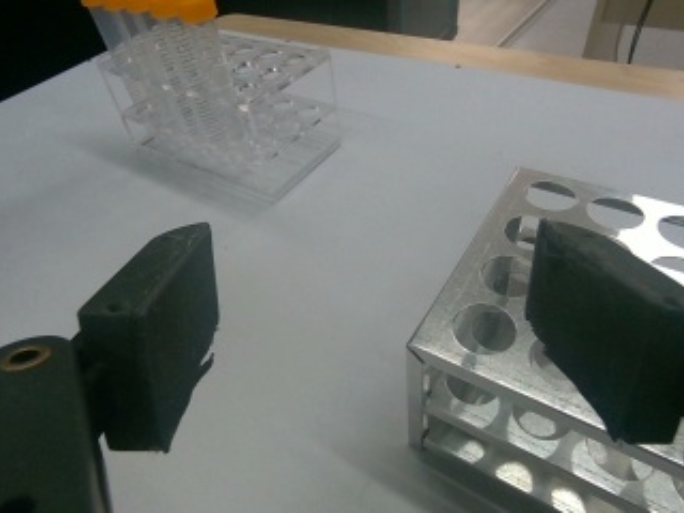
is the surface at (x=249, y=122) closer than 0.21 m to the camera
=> no
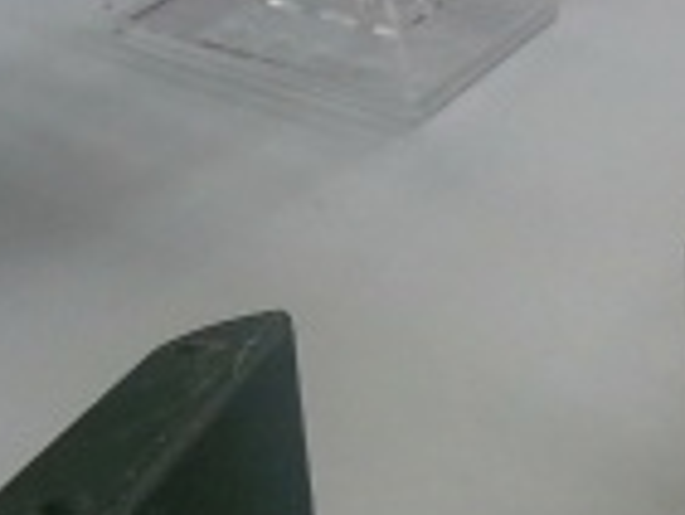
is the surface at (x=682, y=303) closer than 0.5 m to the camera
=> yes
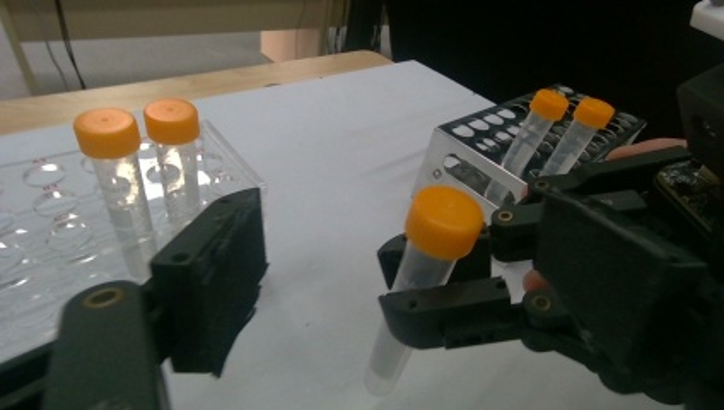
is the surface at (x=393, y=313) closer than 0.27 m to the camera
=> yes
